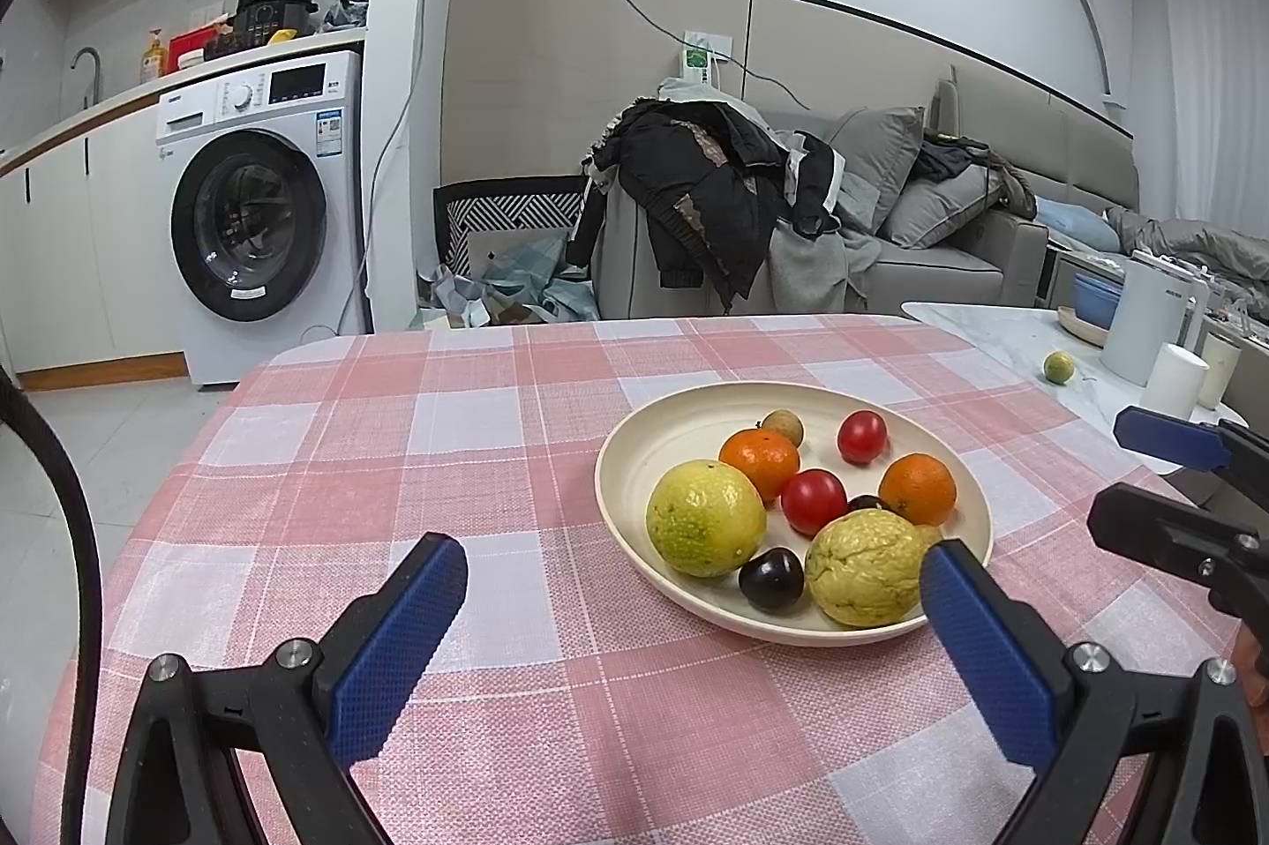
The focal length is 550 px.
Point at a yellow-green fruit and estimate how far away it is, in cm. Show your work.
Pixel: (703, 506)
Edge pixels: (669, 470), (741, 565)
Span in the image = √((741 − 669)² + (565 − 470)²) = 119 px
Actual span ≈ 4.7 cm
Depth = focal length × actual span ÷ span in the image = 550 × 4.7 ÷ 119 = 21.7 cm
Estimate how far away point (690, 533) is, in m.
0.199
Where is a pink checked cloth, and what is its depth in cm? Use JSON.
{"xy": [600, 769], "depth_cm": 14.0}
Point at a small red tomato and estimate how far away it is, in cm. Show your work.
Pixel: (811, 498)
Edge pixels: (786, 518), (839, 480)
Span in the image = √((839 − 786)² + (518 − 480)²) = 65 px
Actual span ≈ 3.0 cm
Depth = focal length × actual span ÷ span in the image = 550 × 3.0 ÷ 65 = 25.4 cm
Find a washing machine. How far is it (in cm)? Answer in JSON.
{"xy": [257, 148], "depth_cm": 84.9}
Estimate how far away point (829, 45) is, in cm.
171.6
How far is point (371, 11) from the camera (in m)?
0.856
